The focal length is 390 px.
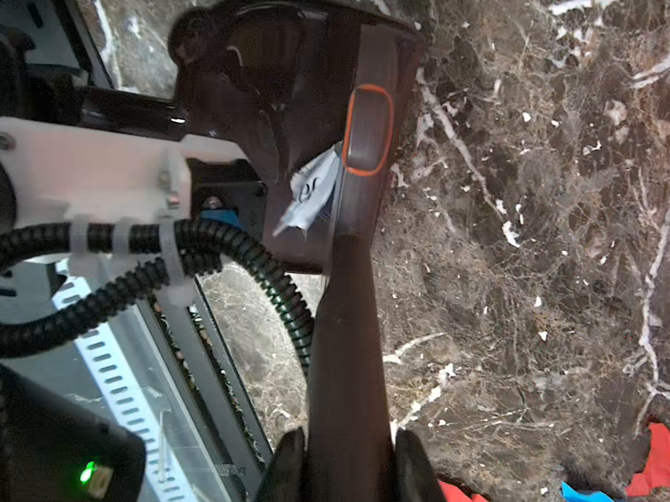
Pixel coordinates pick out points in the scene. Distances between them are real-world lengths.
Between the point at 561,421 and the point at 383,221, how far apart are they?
0.739ft

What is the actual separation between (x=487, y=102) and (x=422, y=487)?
24.9cm

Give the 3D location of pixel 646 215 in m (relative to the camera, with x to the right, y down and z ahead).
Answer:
(0.227, -0.025, 0.276)

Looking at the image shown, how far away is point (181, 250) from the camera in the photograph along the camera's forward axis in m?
0.137

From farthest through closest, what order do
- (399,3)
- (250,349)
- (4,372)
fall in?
(250,349)
(399,3)
(4,372)

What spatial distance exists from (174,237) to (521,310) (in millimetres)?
271

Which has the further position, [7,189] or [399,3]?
[399,3]

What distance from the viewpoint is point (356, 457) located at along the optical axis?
0.270 ft

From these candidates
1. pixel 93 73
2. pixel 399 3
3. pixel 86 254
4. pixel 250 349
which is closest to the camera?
pixel 86 254

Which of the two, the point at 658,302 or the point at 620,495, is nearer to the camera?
the point at 658,302

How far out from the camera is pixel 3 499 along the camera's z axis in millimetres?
88

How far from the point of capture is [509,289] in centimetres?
30.3

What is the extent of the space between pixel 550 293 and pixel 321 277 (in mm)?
180

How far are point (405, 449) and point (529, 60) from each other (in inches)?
10.12

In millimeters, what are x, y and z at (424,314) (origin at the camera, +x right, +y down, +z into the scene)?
(73, 48, 317)

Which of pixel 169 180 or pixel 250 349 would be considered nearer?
pixel 169 180

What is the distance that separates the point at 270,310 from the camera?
1.077 feet

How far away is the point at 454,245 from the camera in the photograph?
0.973 feet

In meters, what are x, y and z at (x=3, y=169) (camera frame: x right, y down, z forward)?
(-0.114, -0.027, 0.136)

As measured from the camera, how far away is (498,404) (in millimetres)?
335

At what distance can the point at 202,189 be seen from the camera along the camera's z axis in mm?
157

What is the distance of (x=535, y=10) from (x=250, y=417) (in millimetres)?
375

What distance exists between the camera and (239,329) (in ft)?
1.105
